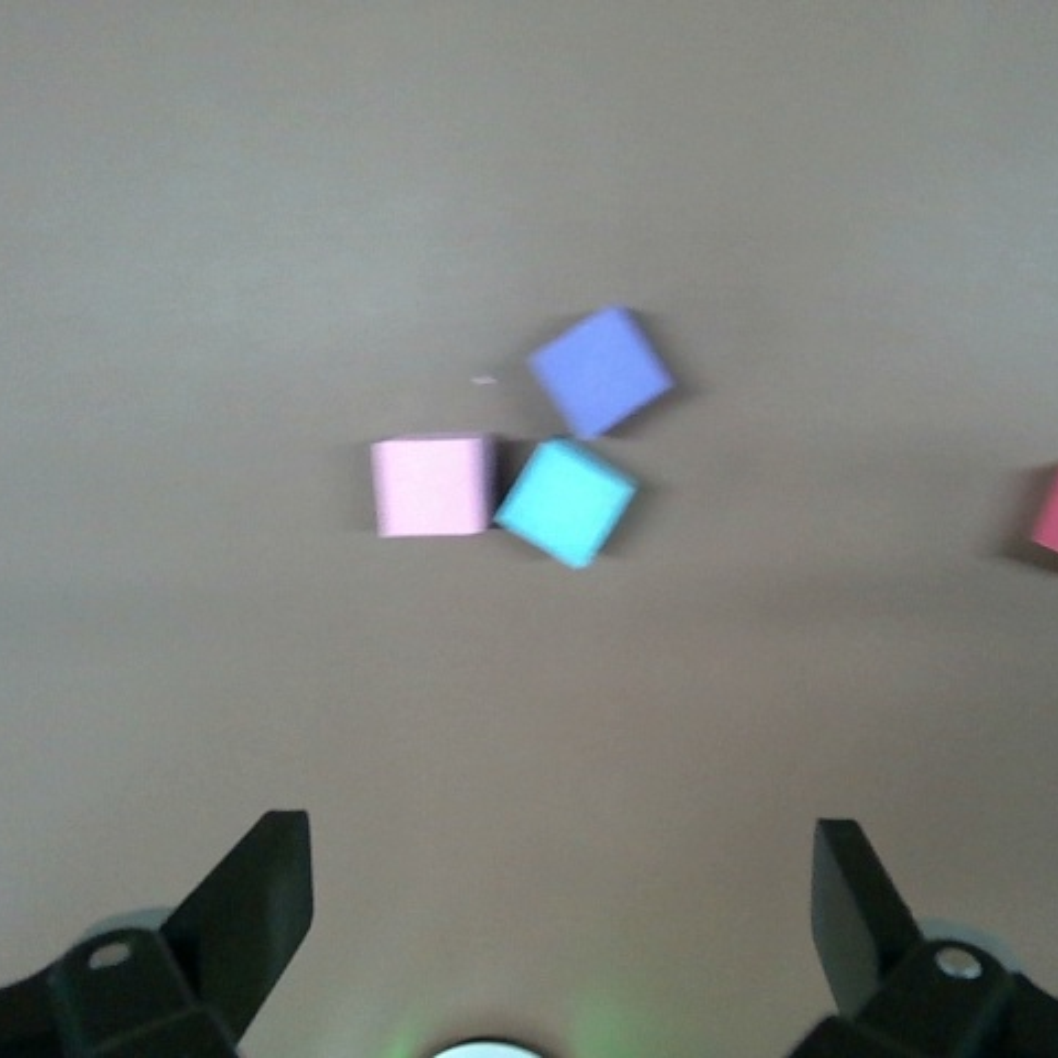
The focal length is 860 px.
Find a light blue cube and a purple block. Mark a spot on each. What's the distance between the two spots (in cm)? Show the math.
Light blue cube: at (569, 497), depth: about 53.2 cm
Purple block: at (598, 373), depth: about 51.3 cm
Gap across the image: about 7.5 cm
Depth gap = 53.2 - 51.3 = 1.9 cm
Straight-line distance = sqrt(gap across the image^2 + depth gap^2) = sqrt(7.5^2 + 1.9^2) = 7.7 cm
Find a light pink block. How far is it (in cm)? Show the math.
Pixel: (430, 479)
Opposite edges: (375, 486), (492, 486)
Apparent size = 492 - 375 = 117 px
Real size: about 7.3 cm
Depth = focal length * real size / apparent size = 860 * 7.3 / 117 = 53.7 cm
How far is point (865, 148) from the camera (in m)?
0.541
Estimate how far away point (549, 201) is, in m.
0.549
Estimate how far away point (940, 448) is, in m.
0.581
